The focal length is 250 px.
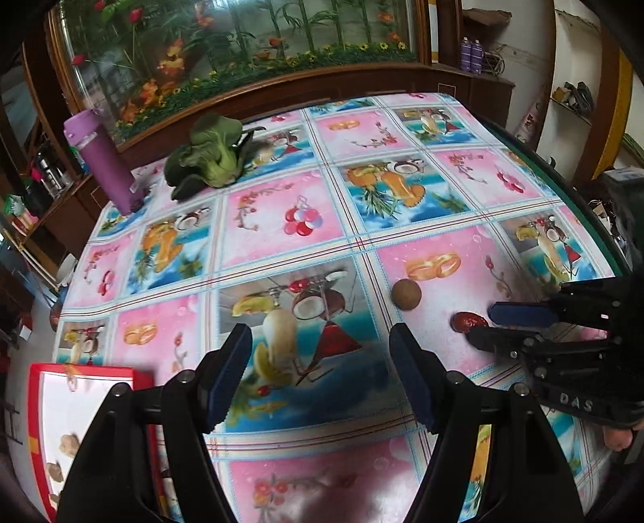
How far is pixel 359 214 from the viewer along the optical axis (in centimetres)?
23.5

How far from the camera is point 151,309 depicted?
0.672 feet

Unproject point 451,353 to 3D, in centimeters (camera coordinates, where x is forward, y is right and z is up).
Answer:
(14.6, 9.2, -6.1)

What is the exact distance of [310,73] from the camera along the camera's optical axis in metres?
0.837

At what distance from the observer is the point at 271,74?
0.849 meters

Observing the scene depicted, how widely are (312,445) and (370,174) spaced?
273 mm

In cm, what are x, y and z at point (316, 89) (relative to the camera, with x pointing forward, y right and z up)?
(89.6, -1.3, 77.9)

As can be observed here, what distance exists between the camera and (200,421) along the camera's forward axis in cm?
6.1

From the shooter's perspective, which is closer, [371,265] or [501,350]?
[501,350]

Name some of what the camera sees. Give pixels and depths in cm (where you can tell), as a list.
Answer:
- red-rimmed white tray (40, 371)
- brown fruit (406, 294): 16.2 cm
- date (468, 321): 15.2 cm
- purple bottle (106, 164)

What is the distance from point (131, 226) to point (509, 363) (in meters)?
0.485

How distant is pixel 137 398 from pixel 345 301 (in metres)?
0.150

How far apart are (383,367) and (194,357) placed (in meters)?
0.145

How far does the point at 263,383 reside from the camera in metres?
0.155

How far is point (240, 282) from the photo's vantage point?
20.8 cm

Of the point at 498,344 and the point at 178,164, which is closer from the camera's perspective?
the point at 498,344

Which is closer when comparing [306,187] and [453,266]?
[453,266]

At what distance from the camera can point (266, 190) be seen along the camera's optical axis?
0.925 ft
